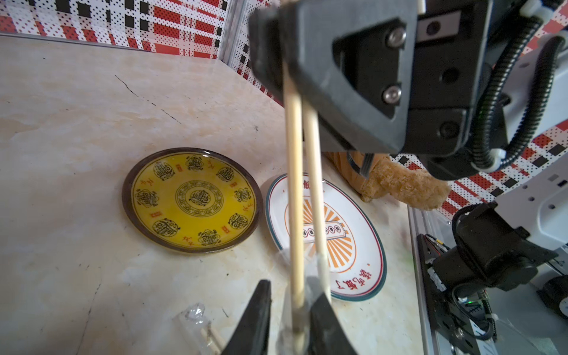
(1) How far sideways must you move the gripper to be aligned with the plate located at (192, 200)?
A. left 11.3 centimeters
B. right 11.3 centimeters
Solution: A
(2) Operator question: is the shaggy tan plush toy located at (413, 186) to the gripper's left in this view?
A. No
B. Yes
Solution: A
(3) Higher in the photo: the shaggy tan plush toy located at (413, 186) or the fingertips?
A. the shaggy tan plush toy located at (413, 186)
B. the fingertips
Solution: A
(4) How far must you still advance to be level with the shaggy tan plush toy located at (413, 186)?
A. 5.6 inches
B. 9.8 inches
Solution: B
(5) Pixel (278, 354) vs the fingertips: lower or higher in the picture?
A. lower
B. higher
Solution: A
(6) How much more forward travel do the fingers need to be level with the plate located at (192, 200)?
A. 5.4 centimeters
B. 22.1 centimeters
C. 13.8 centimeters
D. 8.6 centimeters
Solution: C
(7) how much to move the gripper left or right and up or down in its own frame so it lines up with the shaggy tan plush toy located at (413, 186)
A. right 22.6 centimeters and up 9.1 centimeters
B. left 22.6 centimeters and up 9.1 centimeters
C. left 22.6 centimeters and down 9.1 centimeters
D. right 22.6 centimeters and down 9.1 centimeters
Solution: D
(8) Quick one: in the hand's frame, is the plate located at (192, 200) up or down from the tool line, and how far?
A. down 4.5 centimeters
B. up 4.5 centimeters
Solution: A
